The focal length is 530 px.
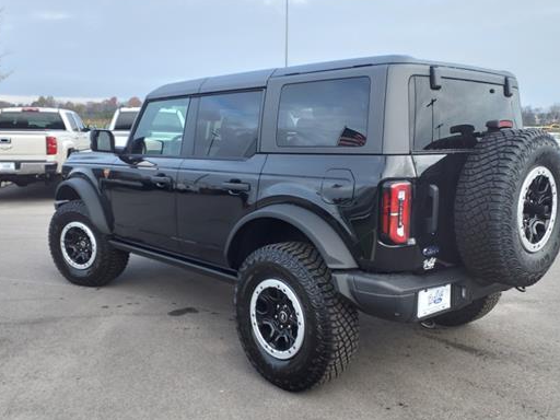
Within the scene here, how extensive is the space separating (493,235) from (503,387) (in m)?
1.07

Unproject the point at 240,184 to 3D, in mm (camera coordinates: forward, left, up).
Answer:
(3573, 268, 172)

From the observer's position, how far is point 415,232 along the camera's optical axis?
112 inches

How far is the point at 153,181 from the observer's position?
434cm

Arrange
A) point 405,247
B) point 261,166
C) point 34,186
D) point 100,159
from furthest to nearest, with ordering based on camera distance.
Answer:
point 34,186 > point 100,159 > point 261,166 > point 405,247

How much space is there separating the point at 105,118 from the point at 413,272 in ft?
63.7

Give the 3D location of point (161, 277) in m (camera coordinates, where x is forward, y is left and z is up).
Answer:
(5.71, 1.28, -0.72)

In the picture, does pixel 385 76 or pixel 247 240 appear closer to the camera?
pixel 385 76

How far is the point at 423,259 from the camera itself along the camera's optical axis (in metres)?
2.93

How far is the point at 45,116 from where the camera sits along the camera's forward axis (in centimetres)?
1255

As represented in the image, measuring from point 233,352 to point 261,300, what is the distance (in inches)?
25.2

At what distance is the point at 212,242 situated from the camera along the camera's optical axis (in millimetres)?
3917

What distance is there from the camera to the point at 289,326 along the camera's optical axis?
323 cm

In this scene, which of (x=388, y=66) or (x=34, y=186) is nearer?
(x=388, y=66)

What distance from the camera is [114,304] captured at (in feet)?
15.6

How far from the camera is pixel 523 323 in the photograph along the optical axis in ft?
14.2

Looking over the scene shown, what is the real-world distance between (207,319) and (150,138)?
5.29 feet

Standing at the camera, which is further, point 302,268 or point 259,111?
point 259,111

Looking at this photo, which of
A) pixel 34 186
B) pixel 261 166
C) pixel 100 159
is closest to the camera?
pixel 261 166

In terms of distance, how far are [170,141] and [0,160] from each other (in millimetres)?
7671

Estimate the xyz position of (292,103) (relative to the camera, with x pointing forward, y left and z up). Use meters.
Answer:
(3.39, -0.08, 0.68)

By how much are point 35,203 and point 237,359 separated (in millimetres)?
8995

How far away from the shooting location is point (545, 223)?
3.16 metres
